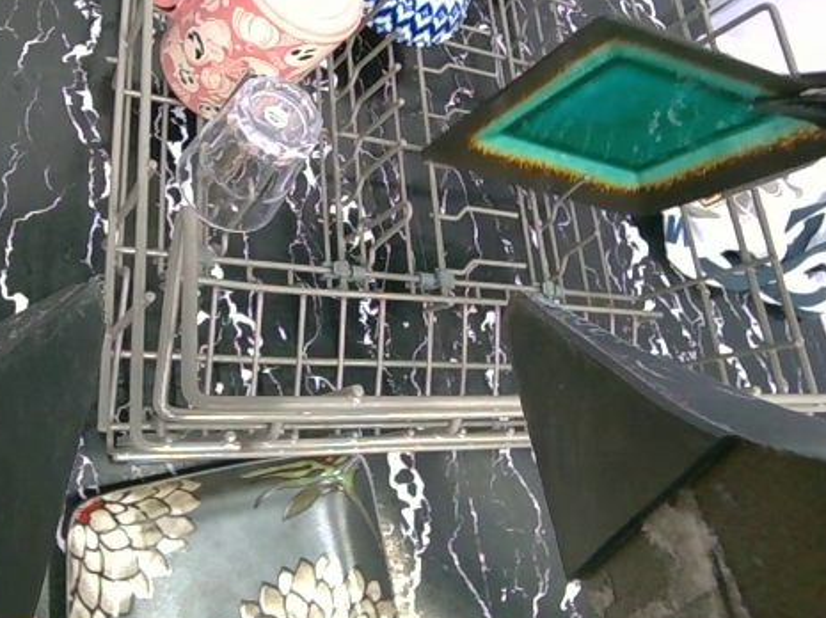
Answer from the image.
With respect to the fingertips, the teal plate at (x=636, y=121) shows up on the right side of the frame.
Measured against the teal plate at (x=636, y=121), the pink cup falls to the left in the image.
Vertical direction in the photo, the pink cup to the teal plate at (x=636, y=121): down.
